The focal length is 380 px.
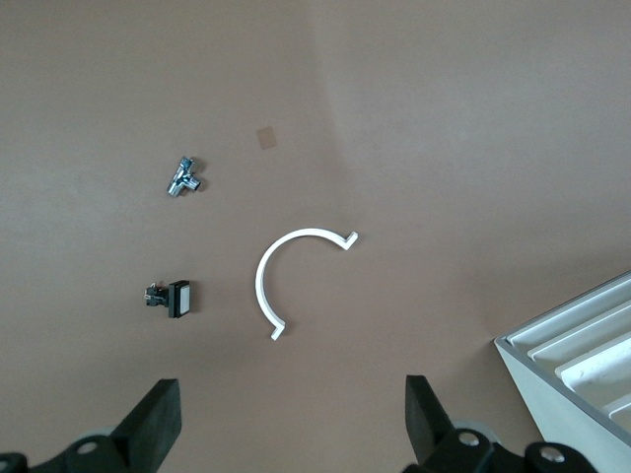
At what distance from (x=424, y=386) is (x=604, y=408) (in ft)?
1.20

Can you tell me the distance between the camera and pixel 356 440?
0.60 meters

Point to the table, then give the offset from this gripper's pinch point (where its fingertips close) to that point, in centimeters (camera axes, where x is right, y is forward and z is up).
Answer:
[291, 425], offset (-3.3, 43.7, -23.0)

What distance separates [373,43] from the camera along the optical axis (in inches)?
21.46

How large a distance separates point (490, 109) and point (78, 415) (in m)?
0.79

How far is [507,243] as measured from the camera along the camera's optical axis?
1.890 ft

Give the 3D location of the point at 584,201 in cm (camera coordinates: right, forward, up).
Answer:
(40.0, 57.0, 5.9)

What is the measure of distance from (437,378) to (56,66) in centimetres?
73.3

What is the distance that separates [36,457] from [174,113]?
580 millimetres

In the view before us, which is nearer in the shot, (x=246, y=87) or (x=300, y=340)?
(x=246, y=87)

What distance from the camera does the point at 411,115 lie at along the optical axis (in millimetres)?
556

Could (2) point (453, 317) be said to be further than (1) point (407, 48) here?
Yes

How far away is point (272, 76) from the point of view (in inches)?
21.59

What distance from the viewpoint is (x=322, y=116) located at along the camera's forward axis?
55.5 centimetres

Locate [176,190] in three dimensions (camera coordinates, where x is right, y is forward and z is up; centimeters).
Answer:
(-20.5, 55.2, 7.3)

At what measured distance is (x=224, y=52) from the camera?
0.54 metres

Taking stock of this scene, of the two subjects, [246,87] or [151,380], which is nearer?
[246,87]

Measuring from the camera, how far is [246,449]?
60.5 centimetres
